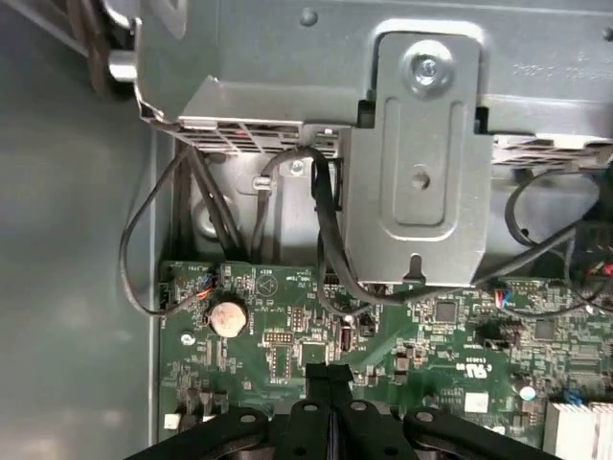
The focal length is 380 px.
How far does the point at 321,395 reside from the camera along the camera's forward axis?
0.397 ft

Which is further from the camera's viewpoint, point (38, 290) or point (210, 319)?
point (210, 319)

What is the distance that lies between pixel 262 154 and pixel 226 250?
61mm

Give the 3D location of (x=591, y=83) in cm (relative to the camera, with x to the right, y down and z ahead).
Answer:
(9.8, -5.2, 12.8)

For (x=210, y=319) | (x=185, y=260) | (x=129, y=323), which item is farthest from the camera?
(x=185, y=260)

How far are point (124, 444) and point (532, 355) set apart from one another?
230mm

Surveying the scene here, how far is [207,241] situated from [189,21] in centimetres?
13.4

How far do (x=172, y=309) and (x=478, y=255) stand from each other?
159 millimetres

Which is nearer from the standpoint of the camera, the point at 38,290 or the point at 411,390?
the point at 38,290

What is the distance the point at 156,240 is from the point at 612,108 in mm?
212

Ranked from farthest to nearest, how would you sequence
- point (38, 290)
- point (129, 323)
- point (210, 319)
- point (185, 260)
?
point (185, 260) > point (210, 319) > point (129, 323) > point (38, 290)

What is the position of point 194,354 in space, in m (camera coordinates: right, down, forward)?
(-0.065, 0.070, 0.221)

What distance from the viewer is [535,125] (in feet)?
0.424

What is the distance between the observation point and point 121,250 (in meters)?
0.173

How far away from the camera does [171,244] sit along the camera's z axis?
0.745 feet

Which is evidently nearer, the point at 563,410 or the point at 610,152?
the point at 610,152

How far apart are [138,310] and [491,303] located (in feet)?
0.632

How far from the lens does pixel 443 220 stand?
0.131 meters

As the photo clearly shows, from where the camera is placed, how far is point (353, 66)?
0.128m

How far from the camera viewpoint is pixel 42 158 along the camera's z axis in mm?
122

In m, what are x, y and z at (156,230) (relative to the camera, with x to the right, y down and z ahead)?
(-0.084, -0.002, 0.212)

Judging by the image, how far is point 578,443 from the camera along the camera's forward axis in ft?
0.703

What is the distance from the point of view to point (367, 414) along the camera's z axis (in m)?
0.105
